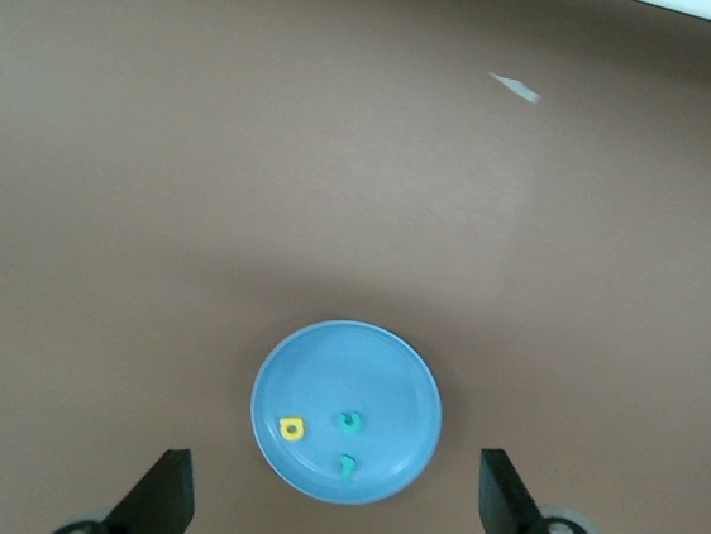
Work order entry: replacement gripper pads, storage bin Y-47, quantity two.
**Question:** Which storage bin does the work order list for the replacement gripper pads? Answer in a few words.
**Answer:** Bin Y-47

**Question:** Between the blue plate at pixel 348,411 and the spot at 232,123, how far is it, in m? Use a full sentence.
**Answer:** The real-world distance between the spot at 232,123 and the blue plate at pixel 348,411 is approximately 0.329 m.

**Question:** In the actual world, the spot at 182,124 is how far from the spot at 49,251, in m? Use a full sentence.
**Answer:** The straight-line distance between the spot at 182,124 and the spot at 49,251 is 0.205 m.

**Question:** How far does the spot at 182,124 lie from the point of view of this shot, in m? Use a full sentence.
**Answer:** The range from the camera to the spot at 182,124 is 0.519 m.

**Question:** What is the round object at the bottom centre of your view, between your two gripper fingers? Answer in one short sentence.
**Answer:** It is a plate with three small pieces on it.

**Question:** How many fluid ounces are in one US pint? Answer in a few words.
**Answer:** 16 fluid ounces

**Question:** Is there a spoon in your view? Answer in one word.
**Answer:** No

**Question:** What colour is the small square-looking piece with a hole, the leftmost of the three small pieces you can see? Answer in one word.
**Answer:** Yellow

